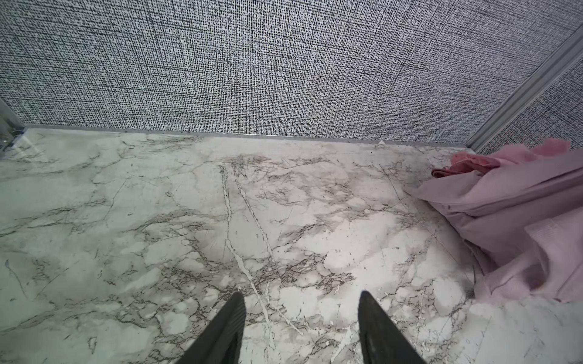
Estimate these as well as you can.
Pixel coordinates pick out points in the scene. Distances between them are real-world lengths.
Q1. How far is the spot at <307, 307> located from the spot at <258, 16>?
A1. about 0.451 m

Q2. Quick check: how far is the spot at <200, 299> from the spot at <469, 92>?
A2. about 0.772 m

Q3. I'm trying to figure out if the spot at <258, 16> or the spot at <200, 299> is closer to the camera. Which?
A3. the spot at <200, 299>

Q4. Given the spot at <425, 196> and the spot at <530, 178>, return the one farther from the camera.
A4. the spot at <425, 196>

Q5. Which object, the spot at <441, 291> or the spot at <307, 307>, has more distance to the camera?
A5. the spot at <441, 291>

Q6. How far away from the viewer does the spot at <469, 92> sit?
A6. about 0.562 m

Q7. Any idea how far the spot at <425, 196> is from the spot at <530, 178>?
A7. about 0.151 m

